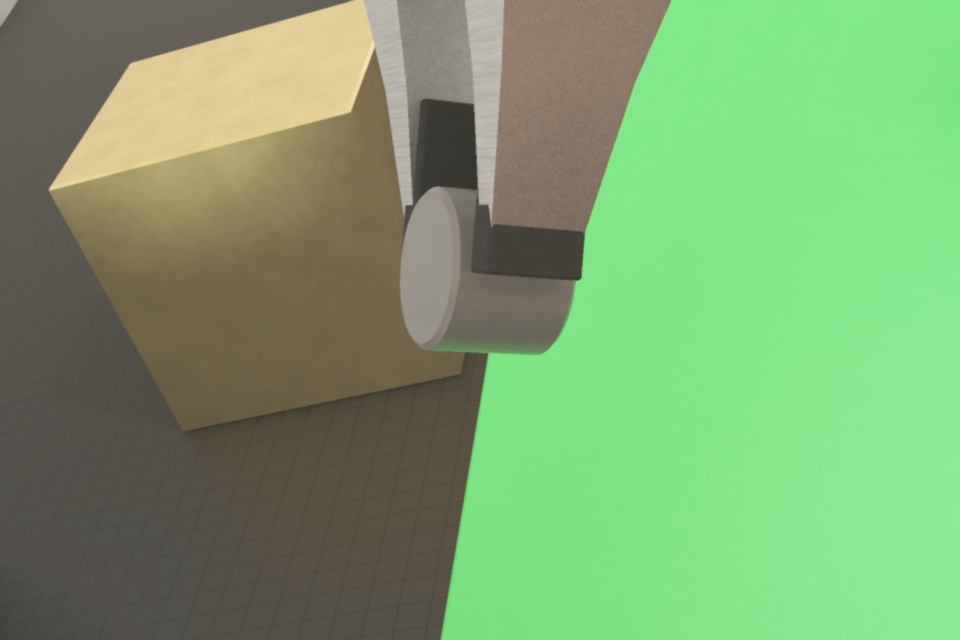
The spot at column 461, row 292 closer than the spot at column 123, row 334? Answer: Yes.
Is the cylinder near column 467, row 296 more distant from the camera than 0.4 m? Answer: No.
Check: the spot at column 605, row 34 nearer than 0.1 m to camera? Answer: No.
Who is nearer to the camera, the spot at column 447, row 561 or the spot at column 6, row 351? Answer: The spot at column 447, row 561.
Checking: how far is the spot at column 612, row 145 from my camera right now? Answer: 0.265 m.
